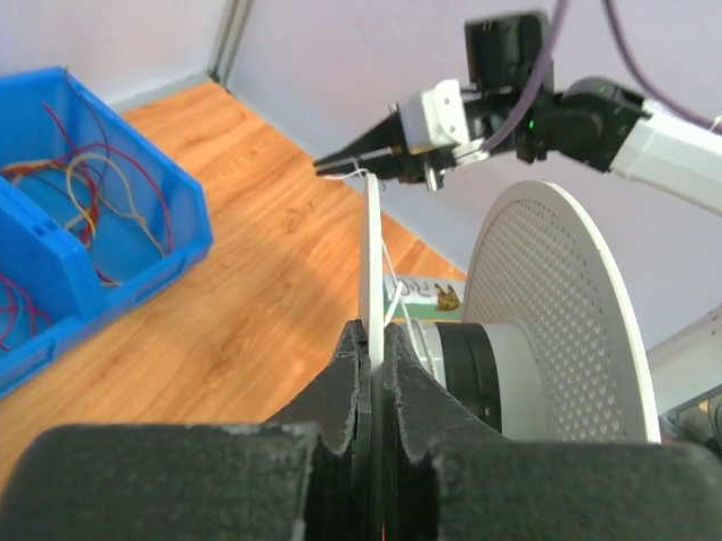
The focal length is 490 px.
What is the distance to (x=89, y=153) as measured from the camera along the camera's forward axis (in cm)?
56.1

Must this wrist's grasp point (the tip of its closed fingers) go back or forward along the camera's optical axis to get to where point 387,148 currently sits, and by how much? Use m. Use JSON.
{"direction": "forward", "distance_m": 0.279}

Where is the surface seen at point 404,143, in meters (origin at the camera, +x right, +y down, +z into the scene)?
(0.037, -0.107, 0.411)

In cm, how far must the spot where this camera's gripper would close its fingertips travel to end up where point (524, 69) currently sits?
34.7

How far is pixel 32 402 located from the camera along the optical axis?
1.414 ft

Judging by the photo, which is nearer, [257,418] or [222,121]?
[257,418]

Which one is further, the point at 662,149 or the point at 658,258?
the point at 658,258

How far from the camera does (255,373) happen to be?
54.4 cm

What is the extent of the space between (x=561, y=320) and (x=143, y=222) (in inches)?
21.30

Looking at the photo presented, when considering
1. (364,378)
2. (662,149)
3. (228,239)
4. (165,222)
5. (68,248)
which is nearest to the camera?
(364,378)

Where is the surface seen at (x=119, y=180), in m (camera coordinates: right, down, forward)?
(-0.274, -0.102, 0.563)

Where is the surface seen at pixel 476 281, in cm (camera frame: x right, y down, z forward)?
(5.3, 0.5, 22.3)

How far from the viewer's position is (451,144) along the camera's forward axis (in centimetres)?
35.9

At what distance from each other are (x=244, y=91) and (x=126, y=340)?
569 mm

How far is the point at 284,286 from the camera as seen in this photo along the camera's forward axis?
25.21 inches

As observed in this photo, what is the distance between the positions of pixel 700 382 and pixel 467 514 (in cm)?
55.7

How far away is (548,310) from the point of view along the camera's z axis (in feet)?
0.510

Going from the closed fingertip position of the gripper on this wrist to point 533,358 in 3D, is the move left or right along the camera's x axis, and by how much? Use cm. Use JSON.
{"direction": "right", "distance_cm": 5.3}

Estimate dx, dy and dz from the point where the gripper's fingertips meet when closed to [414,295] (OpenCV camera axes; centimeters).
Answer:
(7.0, 1.7, 53.3)

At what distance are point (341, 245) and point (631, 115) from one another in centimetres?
44.4

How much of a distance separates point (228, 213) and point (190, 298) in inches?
6.10

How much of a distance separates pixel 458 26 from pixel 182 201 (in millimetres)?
466

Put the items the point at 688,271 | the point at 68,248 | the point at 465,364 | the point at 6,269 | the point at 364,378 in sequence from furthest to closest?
the point at 688,271 → the point at 6,269 → the point at 68,248 → the point at 465,364 → the point at 364,378

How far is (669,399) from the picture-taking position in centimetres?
49.6

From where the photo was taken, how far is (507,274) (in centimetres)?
19.0

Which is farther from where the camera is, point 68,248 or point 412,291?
point 412,291

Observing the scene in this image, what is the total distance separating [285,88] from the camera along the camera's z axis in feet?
2.844
